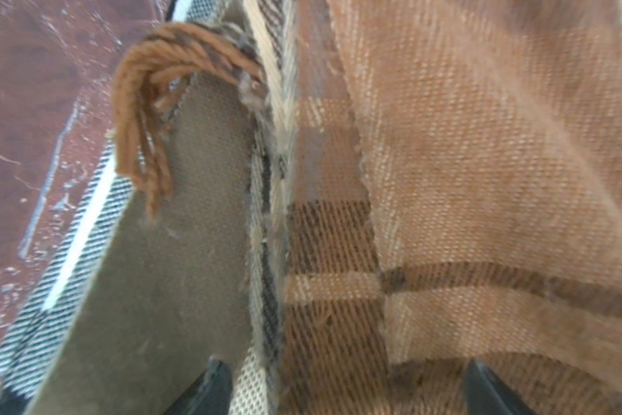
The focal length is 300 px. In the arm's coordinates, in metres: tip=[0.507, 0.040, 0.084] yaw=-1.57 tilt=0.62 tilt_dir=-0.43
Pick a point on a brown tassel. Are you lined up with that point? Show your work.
Brown tassel: at (147, 100)
Spot straight below the gripper: (347, 376)
Error right in the image ~ -0.064 m
Error up in the image ~ 0.081 m
Image right, in the arm's axes = (cos(yaw), sin(yaw)) = (cos(-1.57), sin(-1.57)) = (0.001, -1.000)
Image up, in the arm's axes = (-sin(yaw), cos(yaw)) = (1.000, 0.001)
Move = error right * image right + error up * image up = -0.064 * (0.001, -1.000) + 0.081 * (1.000, 0.001) = (0.081, 0.064) m
Target = tip + move = (0.507, 0.040) + (0.081, 0.064) = (0.588, 0.104) m
Length of the move = sqrt(0.081**2 + 0.064**2) = 0.103 m
Lined up (within 0.02 m)? 0.103 >= 0.02, so no
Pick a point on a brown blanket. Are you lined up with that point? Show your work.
Brown blanket: at (501, 154)
Spot straight below the gripper: (347, 376)
Error right in the image ~ 0.043 m
Error up in the image ~ 0.066 m
Image right, in the arm's axes = (cos(yaw), sin(yaw)) = (cos(-1.57), sin(-1.57)) = (0.001, -1.000)
Image up, in the arm's axes = (-sin(yaw), cos(yaw)) = (1.000, 0.001)
Move = error right * image right + error up * image up = 0.043 * (0.001, -1.000) + 0.066 * (1.000, 0.001) = (0.066, -0.043) m
Target = tip + move = (0.507, 0.040) + (0.066, -0.043) = (0.573, -0.003) m
Length of the move = sqrt(0.066**2 + (-0.043)**2) = 0.079 m
Lined up (within 0.02 m)? 0.079 >= 0.02, so no
